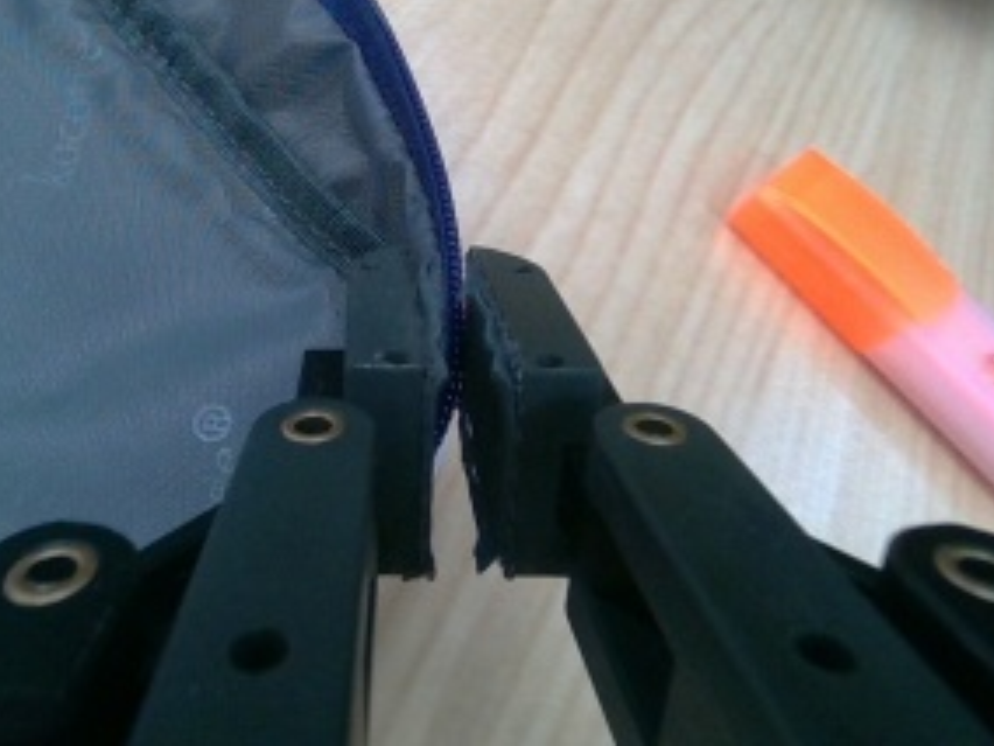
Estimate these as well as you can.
The physical length of the orange cap at (848, 246) comes to roughly 4 centimeters.
The distance between the lens and the orange cap at (848, 246) is 15 centimeters.
Looking through the camera, the case at (1, 169) is about 13 centimeters away.
